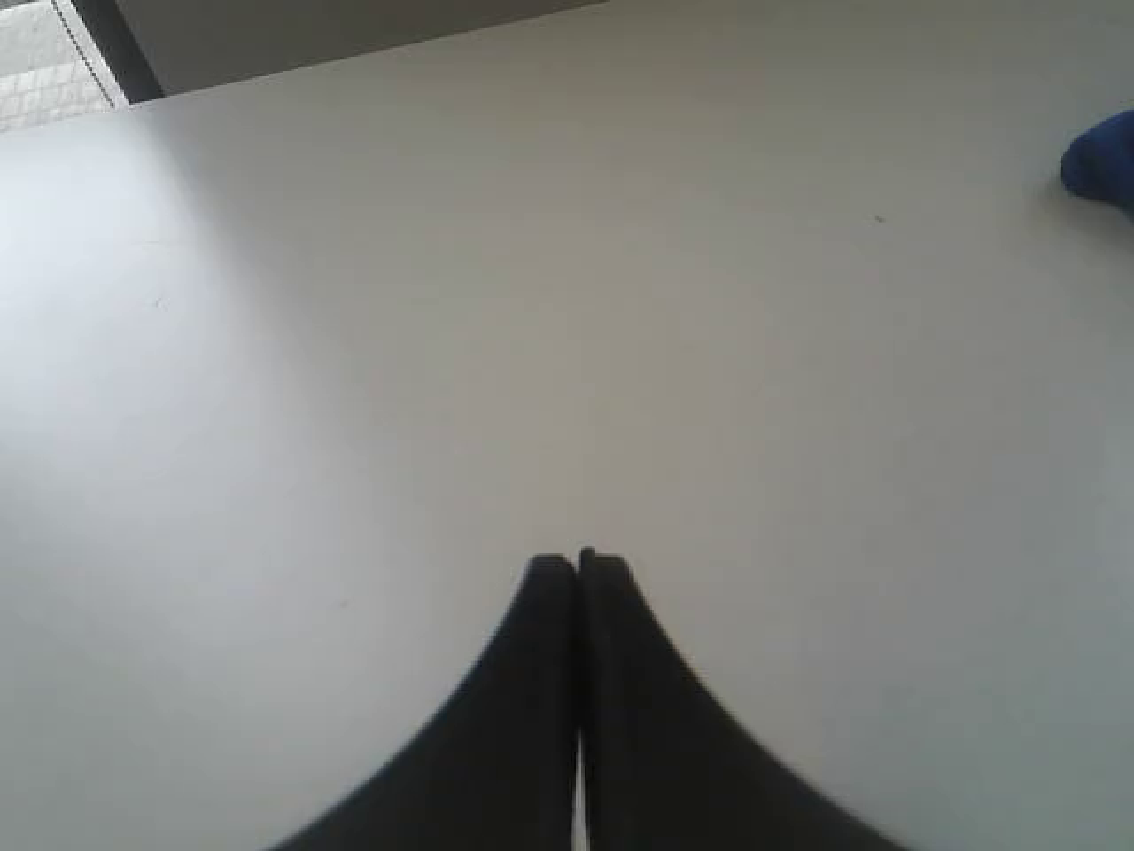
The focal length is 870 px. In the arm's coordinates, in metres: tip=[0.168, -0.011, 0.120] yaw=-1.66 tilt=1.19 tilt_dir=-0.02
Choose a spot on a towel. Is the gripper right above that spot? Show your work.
Towel: pixel (1104, 163)
Spot straight below the gripper: below the image
Gap right in the image ≈ 0.197 m
Gap up in the image ≈ 0.251 m
Image right, in the arm's axes = (cos(yaw), sin(yaw)) = (cos(-1.66), sin(-1.66)) = (-0.089, -0.996)
Image up, in the arm's axes = (-sin(yaw), cos(yaw)) = (0.996, -0.089)
Move = gap right * image right + gap up * image up = 0.197 * (-0.089, -0.996) + 0.251 * (0.996, -0.089) = (0.232, -0.219) m
Target = tip + move = (0.168, -0.011) + (0.232, -0.219) = (0.400, -0.230) m
Length of the move = sqrt(0.232^2 + (-0.219)^2) = 0.319 m
Lined up (within 0.02 m)? 0.319 >= 0.02, so no
